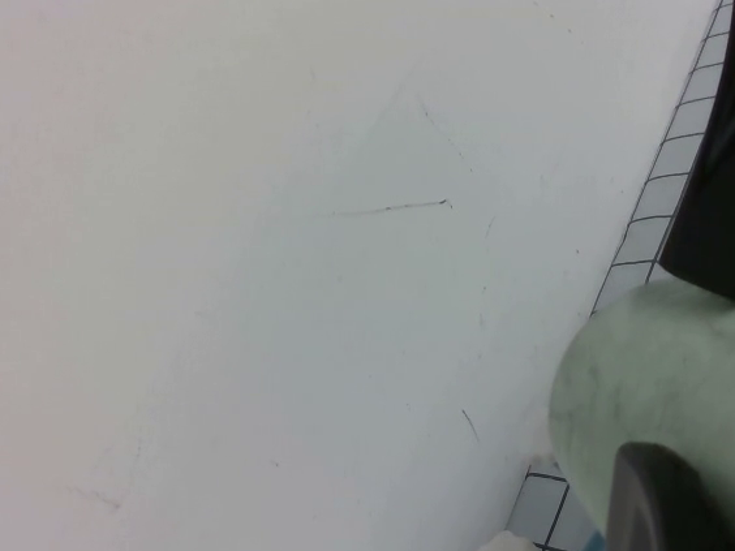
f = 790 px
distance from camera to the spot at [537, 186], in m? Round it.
0.59
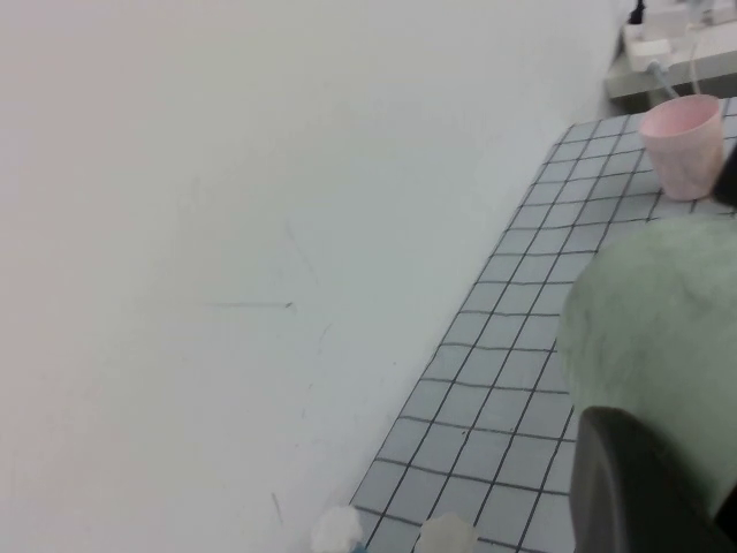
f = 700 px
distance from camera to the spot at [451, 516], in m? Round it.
0.58
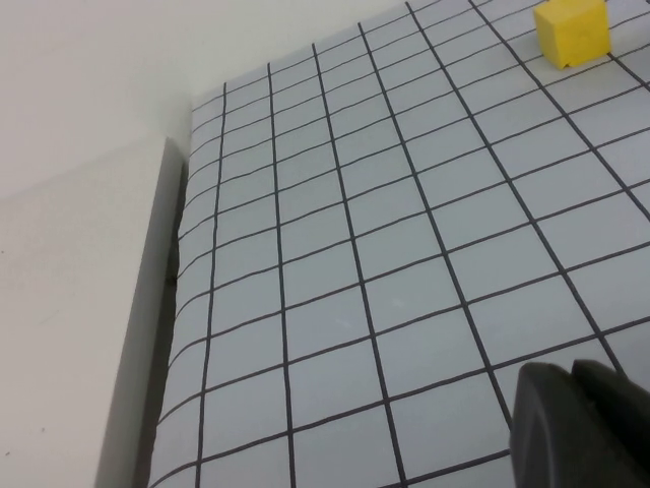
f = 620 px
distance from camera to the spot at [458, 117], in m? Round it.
0.45
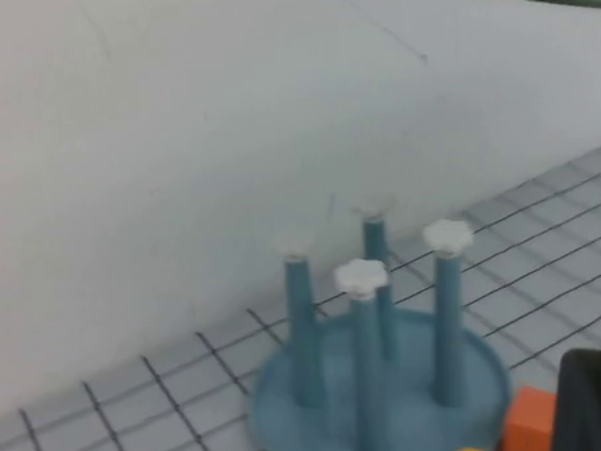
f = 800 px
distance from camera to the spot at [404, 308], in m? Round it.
0.71
